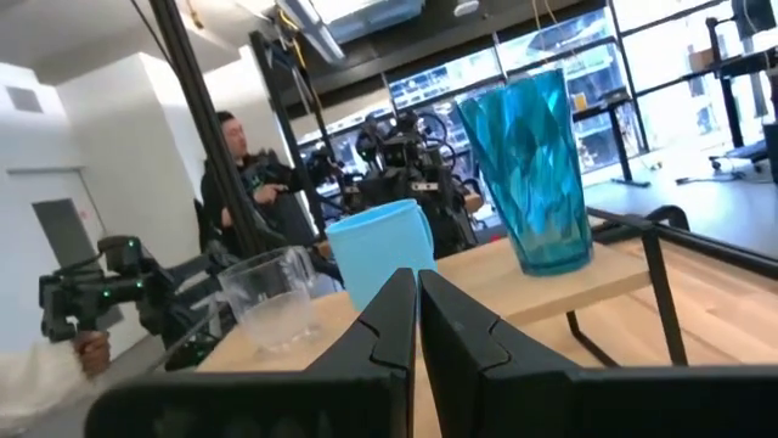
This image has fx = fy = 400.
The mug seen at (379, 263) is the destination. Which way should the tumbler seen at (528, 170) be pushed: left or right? Left
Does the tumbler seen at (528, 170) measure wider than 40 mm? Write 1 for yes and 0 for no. 1
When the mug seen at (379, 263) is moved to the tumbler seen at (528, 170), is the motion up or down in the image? Up
